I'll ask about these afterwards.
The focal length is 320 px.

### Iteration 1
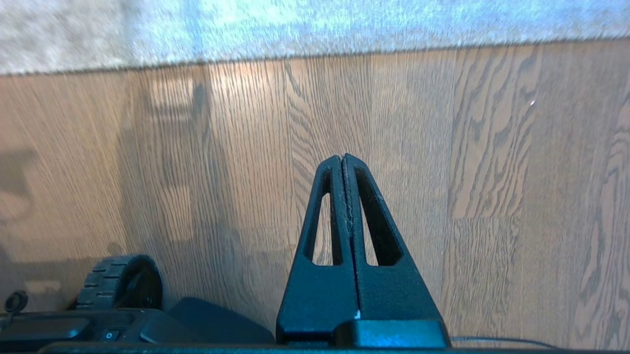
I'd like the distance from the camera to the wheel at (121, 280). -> 46 cm
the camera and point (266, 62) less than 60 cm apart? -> yes
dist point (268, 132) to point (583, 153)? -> 49 cm

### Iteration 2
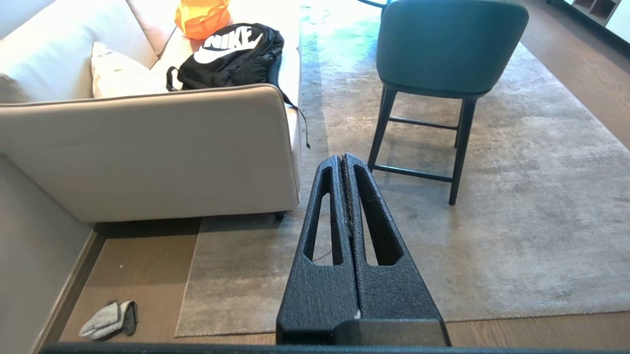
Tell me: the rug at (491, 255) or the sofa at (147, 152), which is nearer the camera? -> the sofa
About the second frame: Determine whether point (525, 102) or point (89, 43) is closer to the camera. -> point (89, 43)
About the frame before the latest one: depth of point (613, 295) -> 56 cm
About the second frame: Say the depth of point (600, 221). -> 124 cm
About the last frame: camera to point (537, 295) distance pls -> 107 cm
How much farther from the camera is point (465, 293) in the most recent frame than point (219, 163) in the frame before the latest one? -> 58 cm
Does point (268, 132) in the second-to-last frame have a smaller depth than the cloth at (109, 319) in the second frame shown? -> yes
